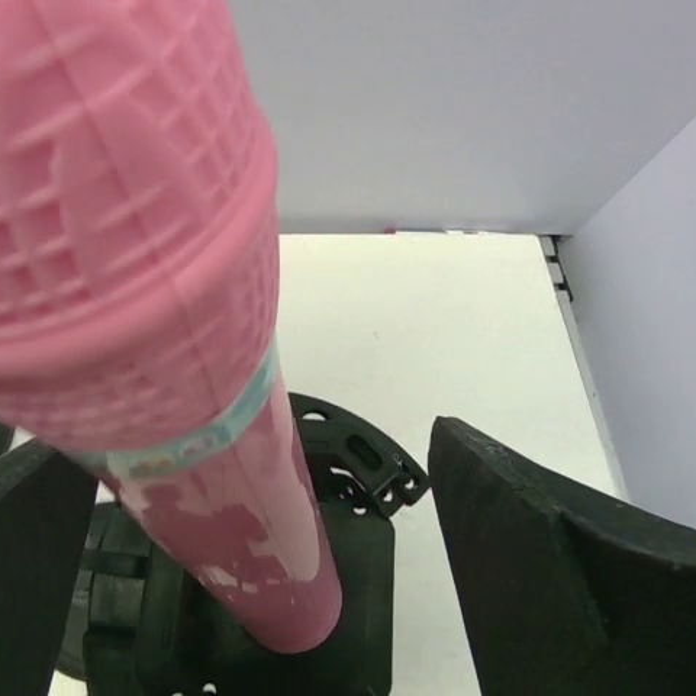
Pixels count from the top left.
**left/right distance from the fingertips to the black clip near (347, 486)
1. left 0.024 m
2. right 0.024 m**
2

